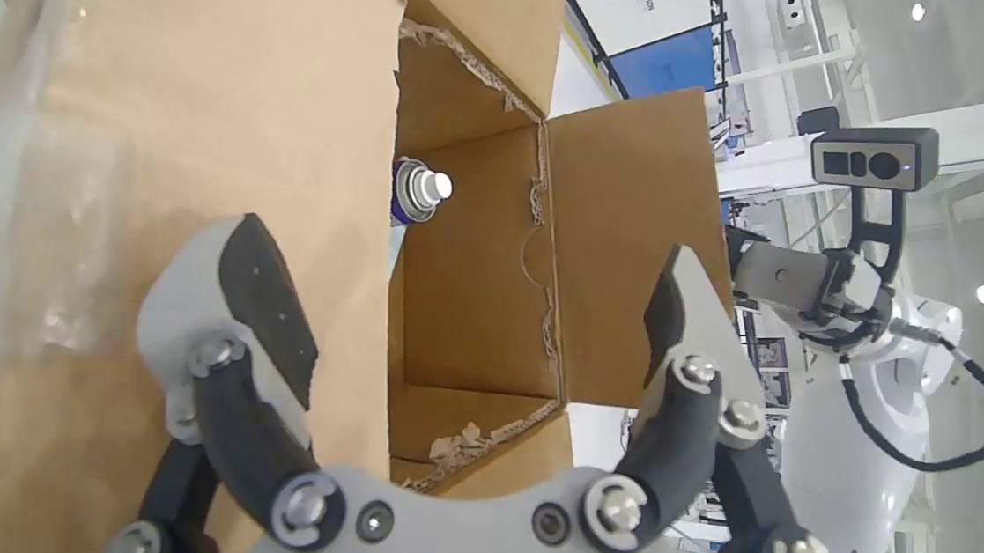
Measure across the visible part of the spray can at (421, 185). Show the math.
True size: about 4.1 cm
Endpoints: (420, 223), (423, 162)
Apparent size = sqrt((423 - 420)^2 + (223 - 162)^2) = 61 px
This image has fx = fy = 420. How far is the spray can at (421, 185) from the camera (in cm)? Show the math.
Distance = focal length * true size / apparent size = 420 * 4.1 / 61 = 28.2 cm
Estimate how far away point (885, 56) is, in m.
4.443
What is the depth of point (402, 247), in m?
0.422
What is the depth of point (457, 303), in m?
0.386
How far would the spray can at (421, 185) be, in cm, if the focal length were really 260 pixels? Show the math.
Distance = focal length * true size / apparent size = 260 * 4.1 / 61 = 17.5 cm
